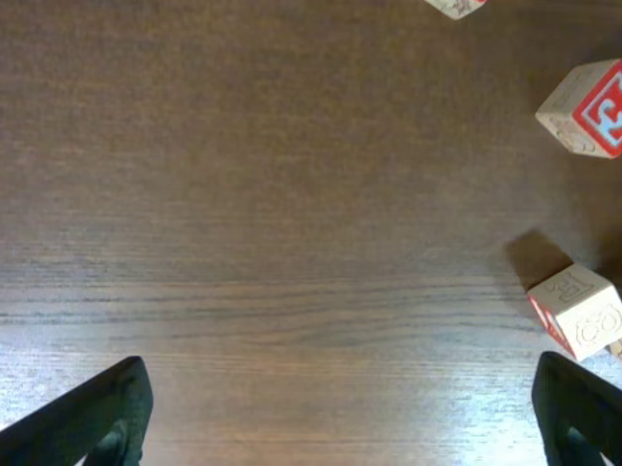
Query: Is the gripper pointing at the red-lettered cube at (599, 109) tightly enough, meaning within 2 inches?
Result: no
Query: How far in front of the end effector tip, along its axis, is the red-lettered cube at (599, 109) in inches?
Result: 4.5
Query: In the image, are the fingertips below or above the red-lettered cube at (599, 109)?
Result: below
